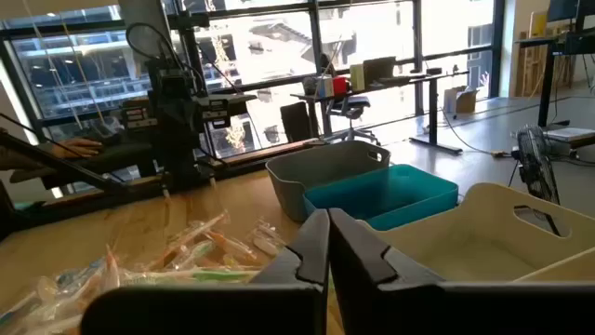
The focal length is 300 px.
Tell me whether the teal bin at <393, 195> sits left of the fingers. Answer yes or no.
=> No
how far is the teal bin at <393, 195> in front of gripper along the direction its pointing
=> 0.351 metres
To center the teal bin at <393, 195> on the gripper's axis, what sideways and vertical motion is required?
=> Right: 0.136 metres, down: 0.161 metres
